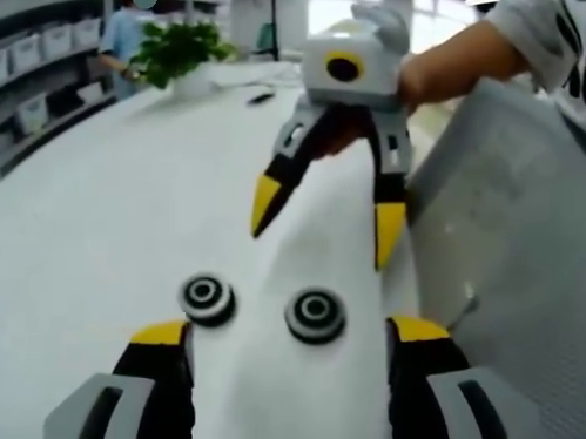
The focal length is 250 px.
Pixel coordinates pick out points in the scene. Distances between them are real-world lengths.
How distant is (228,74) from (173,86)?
1.855 ft

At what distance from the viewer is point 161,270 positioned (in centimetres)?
21.5

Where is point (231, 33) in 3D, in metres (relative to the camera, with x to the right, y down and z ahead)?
(-1.204, -3.709, 3.881)

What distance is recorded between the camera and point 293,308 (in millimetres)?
172

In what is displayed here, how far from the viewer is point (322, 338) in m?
0.161

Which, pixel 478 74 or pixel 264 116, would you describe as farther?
pixel 264 116

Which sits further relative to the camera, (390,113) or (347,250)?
(347,250)

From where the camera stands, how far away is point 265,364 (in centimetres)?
15.5

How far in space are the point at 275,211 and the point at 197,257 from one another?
93mm

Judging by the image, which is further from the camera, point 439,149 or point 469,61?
point 439,149

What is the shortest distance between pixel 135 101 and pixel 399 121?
3.842 feet

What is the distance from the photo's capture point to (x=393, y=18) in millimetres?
128

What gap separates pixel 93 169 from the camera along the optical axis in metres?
0.383

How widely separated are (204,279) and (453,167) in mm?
291

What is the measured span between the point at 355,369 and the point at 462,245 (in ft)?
0.541

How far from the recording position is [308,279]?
8.35 inches

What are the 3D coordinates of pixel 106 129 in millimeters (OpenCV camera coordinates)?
(-591, -277, 591)

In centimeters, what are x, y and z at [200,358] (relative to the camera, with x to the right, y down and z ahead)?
(-6.7, 10.3, 15.4)

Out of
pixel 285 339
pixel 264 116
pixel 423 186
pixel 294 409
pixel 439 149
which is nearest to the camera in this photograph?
pixel 294 409

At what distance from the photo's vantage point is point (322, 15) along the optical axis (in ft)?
11.511

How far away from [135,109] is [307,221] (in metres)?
0.881

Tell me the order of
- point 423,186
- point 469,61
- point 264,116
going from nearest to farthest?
point 469,61
point 423,186
point 264,116

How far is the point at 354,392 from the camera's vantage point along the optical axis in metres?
0.137
